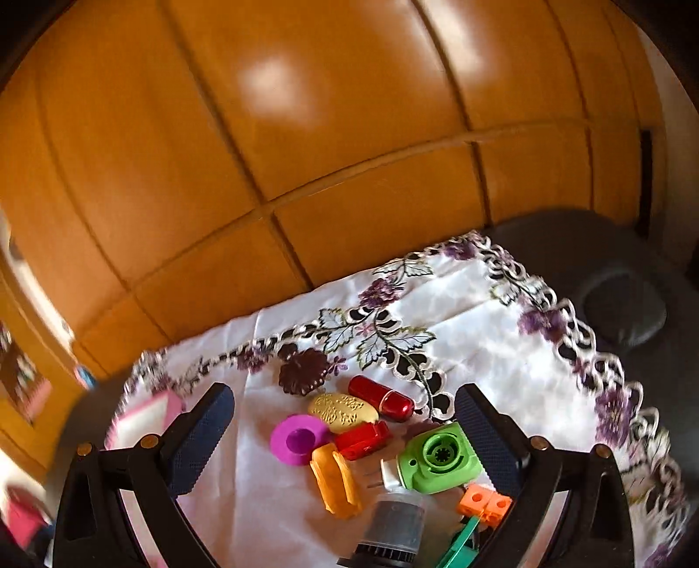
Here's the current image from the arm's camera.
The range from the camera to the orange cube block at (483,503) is 130 mm.
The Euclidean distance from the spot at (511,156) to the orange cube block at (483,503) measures 547 mm.
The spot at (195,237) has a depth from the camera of 430 mm.
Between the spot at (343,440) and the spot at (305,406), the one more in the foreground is the spot at (343,440).
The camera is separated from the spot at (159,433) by 313 mm.
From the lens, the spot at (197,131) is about 321 mm away.
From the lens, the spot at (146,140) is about 304 mm away.
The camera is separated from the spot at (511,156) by 386 mm.
